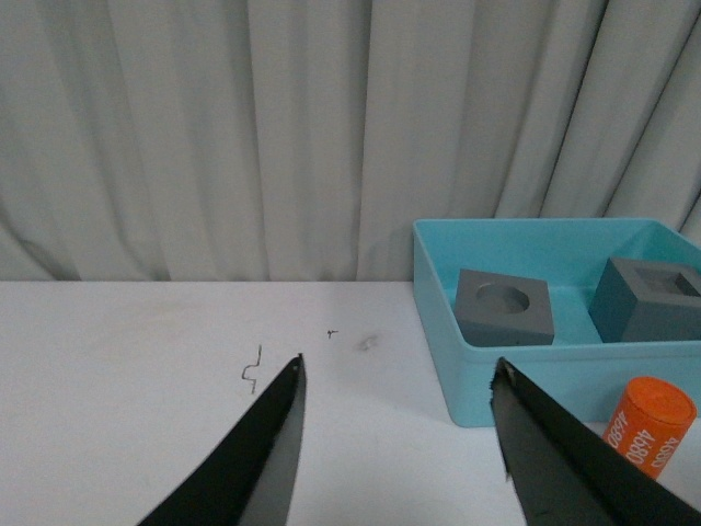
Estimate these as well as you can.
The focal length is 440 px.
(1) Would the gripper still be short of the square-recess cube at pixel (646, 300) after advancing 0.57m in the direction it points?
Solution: No.
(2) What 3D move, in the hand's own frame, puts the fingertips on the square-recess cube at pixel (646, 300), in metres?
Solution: You'd move 0.282m to the right, 0.170m down and 0.275m forward.
